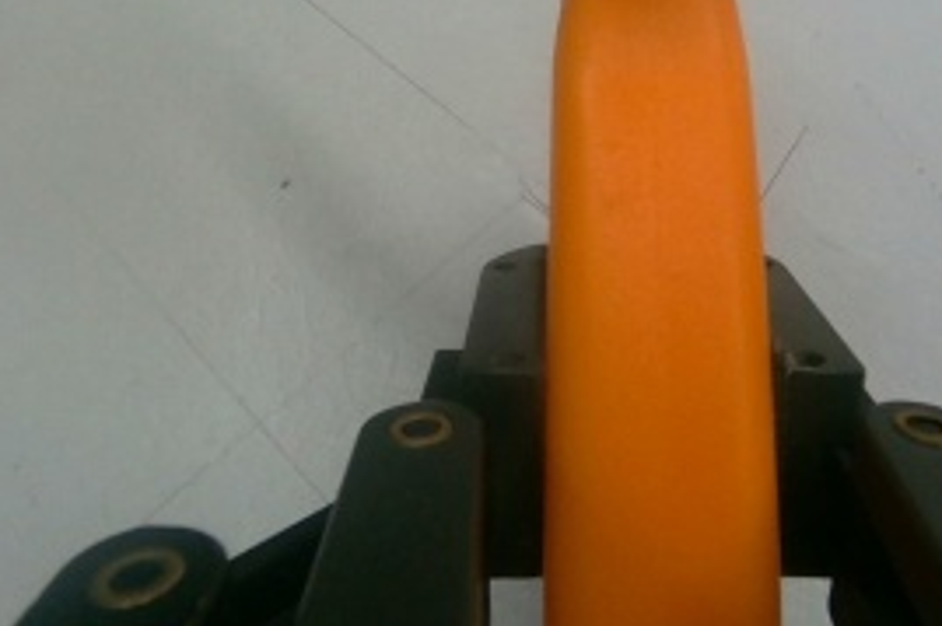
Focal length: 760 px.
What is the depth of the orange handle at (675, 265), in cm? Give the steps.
Actual size: about 2.1 cm
Edges: (551, 265), (761, 265)
Apparent size = 761 - 551 = 210 px
Depth = focal length * actual size / apparent size = 760 * 2.1 / 210 = 7.6 cm
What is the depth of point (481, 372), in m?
0.077
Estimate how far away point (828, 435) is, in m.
0.076
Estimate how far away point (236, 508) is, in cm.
16.8
